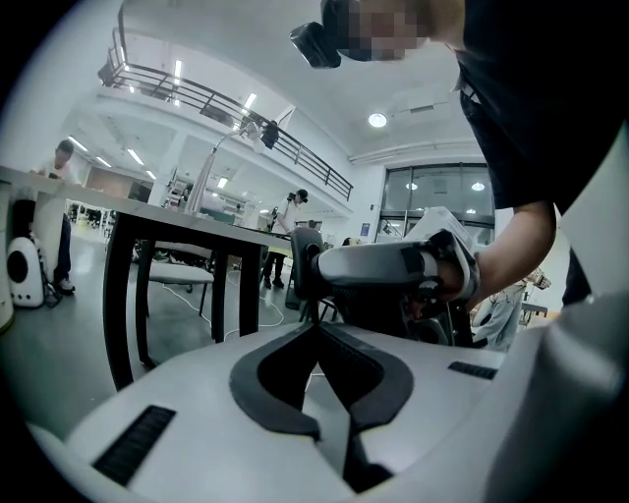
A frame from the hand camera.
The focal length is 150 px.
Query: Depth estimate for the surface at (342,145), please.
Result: approx. 15.0 feet
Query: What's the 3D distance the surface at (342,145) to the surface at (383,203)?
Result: approx. 8.3 feet
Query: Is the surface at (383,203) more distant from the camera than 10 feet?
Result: yes
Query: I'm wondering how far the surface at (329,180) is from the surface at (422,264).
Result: approx. 16.6 feet
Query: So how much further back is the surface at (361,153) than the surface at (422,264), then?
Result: approx. 15.9 feet
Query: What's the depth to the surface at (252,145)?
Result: approx. 8.3 feet
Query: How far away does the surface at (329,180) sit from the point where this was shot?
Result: approx. 14.9 feet
